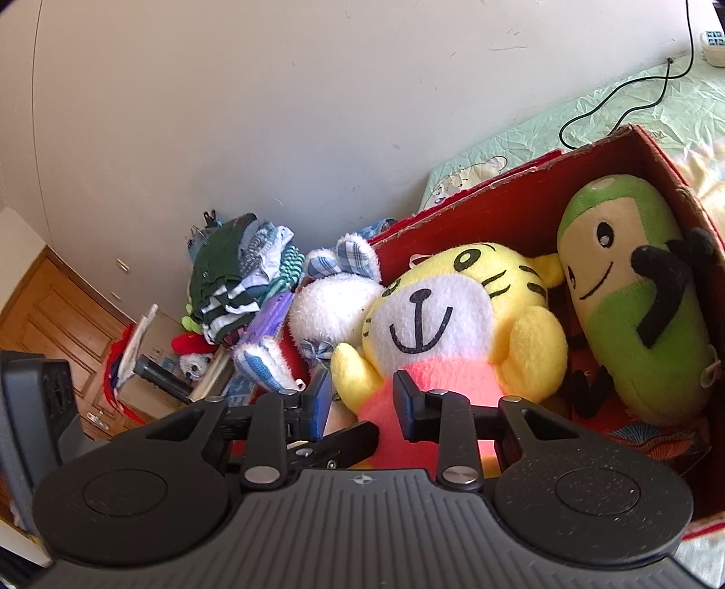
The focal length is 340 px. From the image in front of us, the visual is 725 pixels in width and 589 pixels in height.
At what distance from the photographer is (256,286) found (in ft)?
2.17

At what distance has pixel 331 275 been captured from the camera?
0.844 ft

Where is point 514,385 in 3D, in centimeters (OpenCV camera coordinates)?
(6.5, 3.8, 13.5)

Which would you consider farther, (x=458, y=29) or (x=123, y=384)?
(x=123, y=384)

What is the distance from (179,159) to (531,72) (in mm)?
830

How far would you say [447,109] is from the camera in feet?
1.67

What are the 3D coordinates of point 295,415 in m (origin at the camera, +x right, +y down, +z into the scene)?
(-0.022, 0.036, 0.098)

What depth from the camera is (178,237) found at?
1023 millimetres

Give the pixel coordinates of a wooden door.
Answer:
(45, 326)

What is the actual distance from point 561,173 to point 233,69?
2.131ft

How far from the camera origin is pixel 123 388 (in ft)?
2.88

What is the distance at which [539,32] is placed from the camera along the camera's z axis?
34.5 centimetres

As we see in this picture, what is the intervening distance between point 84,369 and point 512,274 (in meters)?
2.57

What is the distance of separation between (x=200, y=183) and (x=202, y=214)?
0.12 meters

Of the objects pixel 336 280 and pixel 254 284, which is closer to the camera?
pixel 336 280

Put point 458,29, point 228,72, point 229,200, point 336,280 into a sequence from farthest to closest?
1. point 229,200
2. point 228,72
3. point 458,29
4. point 336,280

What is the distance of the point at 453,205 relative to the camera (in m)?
0.21

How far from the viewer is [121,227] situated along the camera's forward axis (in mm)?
1084
